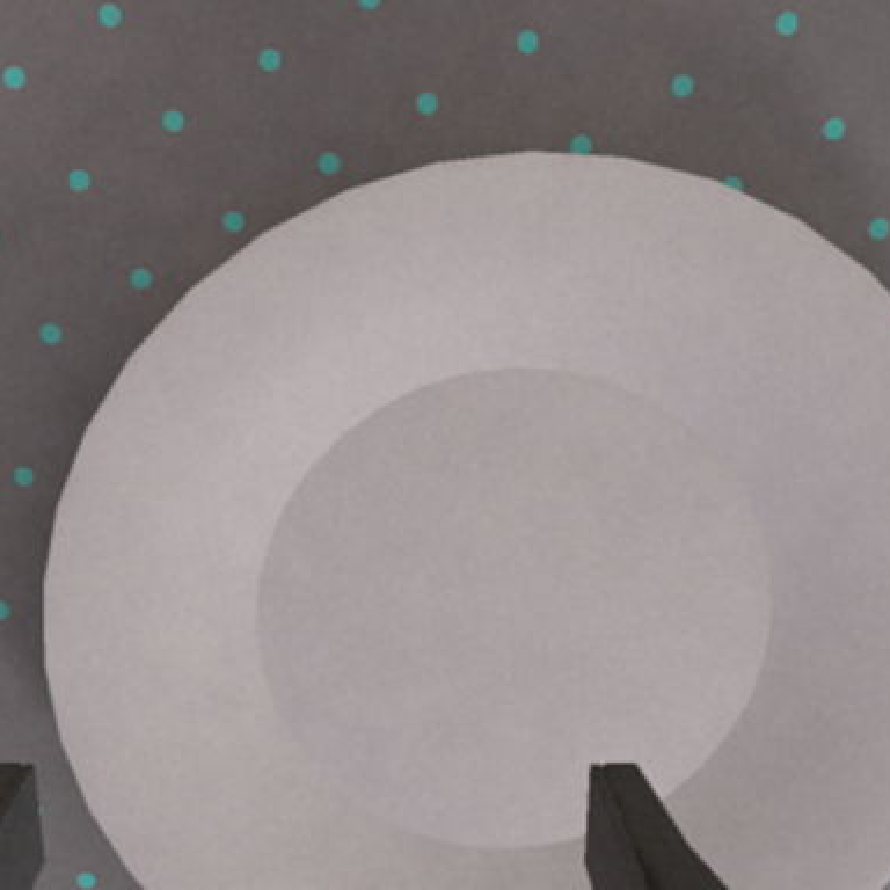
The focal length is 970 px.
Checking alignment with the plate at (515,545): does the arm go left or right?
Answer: Right.
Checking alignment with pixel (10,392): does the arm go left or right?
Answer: Left.
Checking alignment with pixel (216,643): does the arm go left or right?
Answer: Left.
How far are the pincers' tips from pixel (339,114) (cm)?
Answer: 16.5 centimetres.
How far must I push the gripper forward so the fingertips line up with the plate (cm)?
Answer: 12.2 centimetres.
